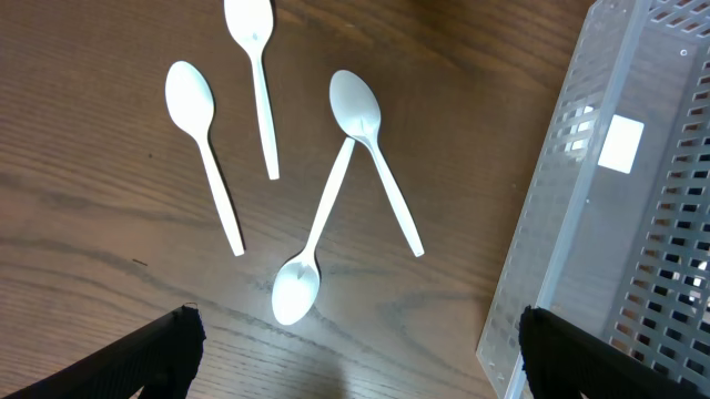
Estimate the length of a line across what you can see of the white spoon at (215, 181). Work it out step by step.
Real span ≈ 16.7 cm
Edge pixels: (176, 63), (240, 254)
Apparent span = √((240 − 176)² + (254 − 63)²) = 201 px
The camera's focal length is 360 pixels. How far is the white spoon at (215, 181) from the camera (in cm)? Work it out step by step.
Depth = focal length × real span ÷ apparent span = 360 × 16.7 ÷ 201 = 29.9 cm
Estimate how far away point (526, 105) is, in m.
0.304
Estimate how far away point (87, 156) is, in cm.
29.7
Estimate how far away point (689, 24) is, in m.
0.289
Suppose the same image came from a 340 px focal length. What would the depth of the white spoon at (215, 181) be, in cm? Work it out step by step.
Depth = focal length × real span ÷ apparent span = 340 × 16.7 ÷ 201 = 28.2 cm
